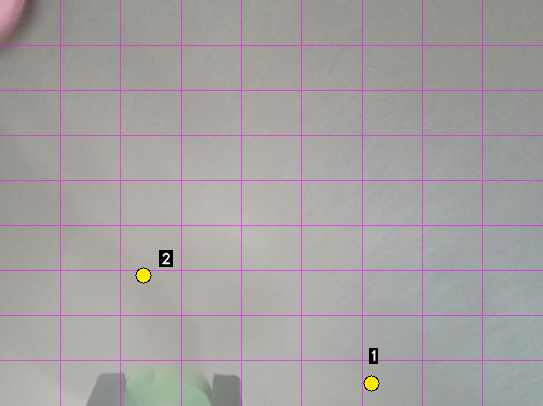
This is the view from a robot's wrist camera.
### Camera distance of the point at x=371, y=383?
around 0.174 meters

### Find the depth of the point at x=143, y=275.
around 0.160 meters

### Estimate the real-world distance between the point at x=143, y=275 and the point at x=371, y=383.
around 0.073 meters

